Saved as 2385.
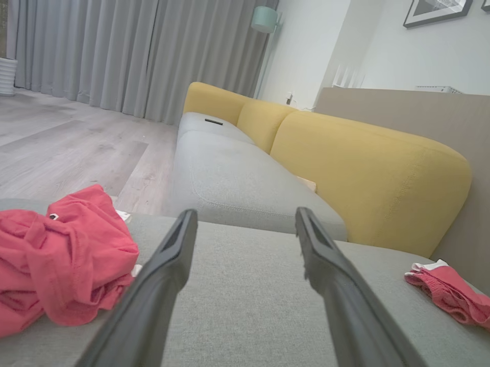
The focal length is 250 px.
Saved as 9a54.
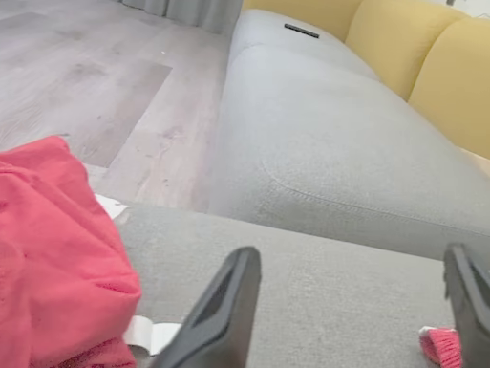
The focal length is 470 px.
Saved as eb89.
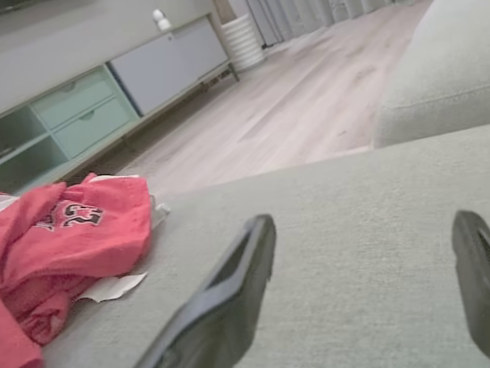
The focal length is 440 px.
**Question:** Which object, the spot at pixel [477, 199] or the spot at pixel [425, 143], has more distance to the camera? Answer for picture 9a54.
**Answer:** the spot at pixel [425, 143]

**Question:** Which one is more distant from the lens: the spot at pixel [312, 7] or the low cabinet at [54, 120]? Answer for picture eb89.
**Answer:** the spot at pixel [312, 7]

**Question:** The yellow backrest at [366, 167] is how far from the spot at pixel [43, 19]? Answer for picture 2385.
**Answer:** about 3975 millimeters

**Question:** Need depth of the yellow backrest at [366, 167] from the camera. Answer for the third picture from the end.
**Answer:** about 893 millimeters

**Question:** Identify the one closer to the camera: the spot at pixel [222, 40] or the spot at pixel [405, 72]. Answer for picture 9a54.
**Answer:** the spot at pixel [405, 72]

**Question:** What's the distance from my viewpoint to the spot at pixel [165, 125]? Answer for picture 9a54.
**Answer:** about 1675 millimeters

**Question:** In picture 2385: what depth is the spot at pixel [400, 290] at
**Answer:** about 431 millimeters

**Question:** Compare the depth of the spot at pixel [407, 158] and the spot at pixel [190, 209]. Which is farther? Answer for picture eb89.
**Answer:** the spot at pixel [190, 209]

